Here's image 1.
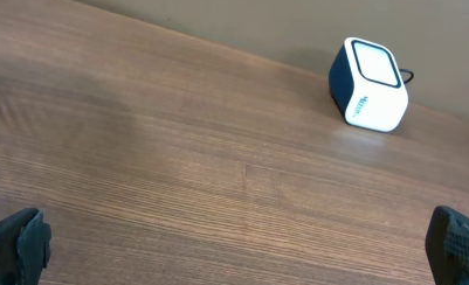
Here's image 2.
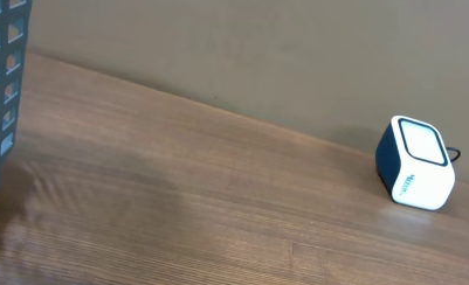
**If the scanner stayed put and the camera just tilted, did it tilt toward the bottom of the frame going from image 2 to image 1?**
yes

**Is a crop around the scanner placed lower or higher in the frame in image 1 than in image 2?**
higher

